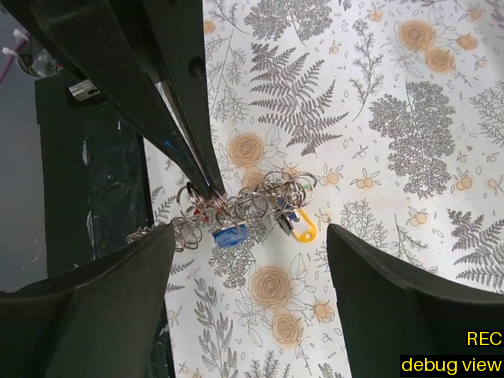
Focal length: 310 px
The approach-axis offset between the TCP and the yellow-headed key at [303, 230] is 91mm.
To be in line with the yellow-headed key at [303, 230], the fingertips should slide 53mm to the right.
